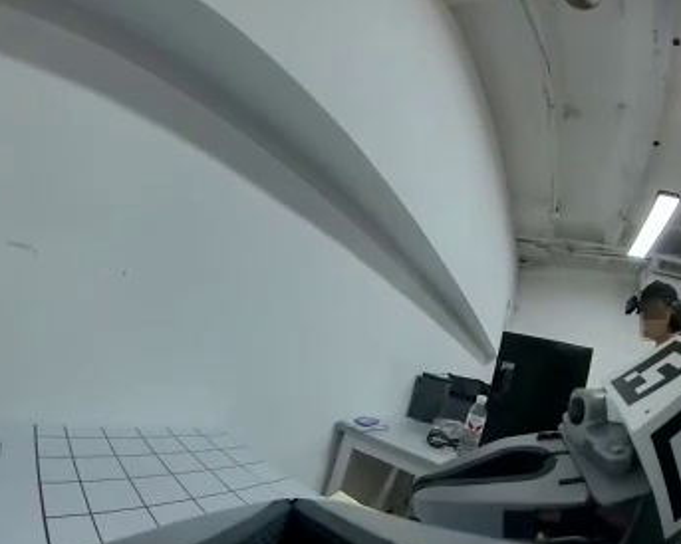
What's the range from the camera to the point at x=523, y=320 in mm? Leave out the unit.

4171

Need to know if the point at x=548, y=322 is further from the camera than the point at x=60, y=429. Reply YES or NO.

YES.

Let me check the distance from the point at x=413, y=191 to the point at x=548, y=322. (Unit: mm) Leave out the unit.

4164

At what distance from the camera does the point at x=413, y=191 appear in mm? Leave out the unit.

1003

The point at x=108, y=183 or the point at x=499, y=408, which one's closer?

point at x=108, y=183

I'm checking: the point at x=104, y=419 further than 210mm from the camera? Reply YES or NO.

YES.

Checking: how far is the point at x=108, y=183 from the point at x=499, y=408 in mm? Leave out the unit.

1278

